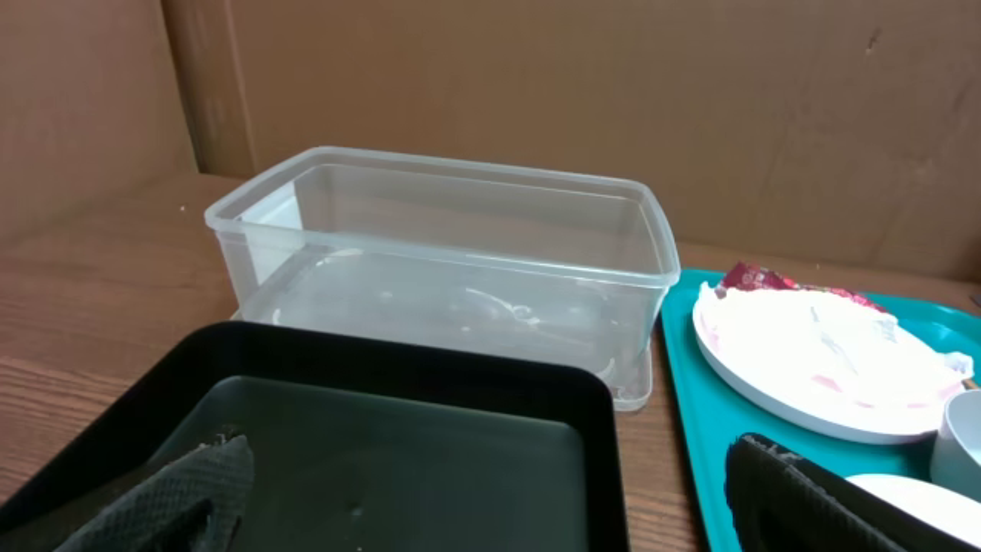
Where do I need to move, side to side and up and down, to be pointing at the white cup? right by 25.7 centimetres, then down by 13.9 centimetres
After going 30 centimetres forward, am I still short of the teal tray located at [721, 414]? no
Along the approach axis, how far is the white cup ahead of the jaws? about 13.0 centimetres
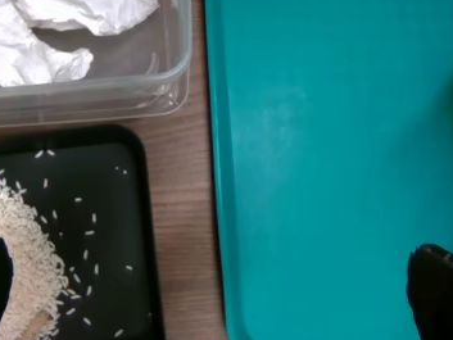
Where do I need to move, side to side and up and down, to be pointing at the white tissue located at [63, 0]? left by 10.6 centimetres, then up by 1.3 centimetres
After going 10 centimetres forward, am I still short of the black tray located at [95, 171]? yes
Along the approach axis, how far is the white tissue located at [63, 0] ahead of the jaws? about 23.2 centimetres
